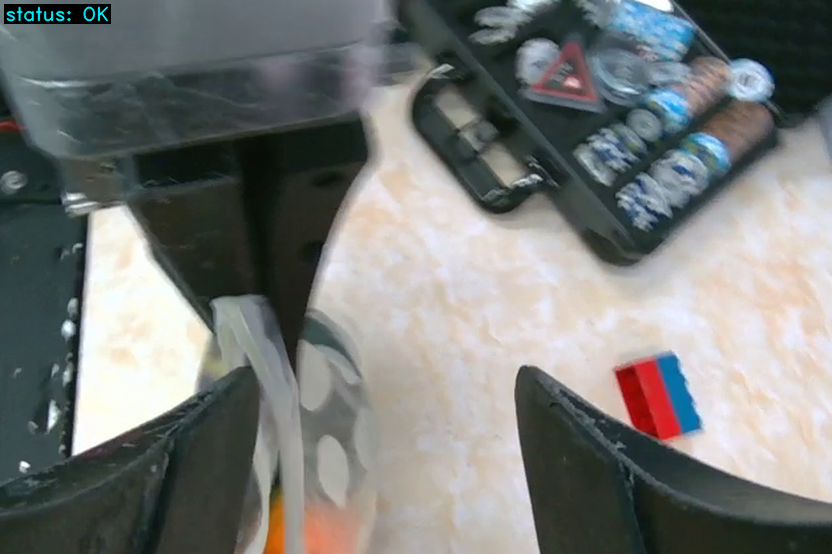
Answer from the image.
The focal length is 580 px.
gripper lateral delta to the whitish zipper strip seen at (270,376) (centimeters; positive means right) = -3.1
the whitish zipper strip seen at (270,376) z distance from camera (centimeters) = 15.2
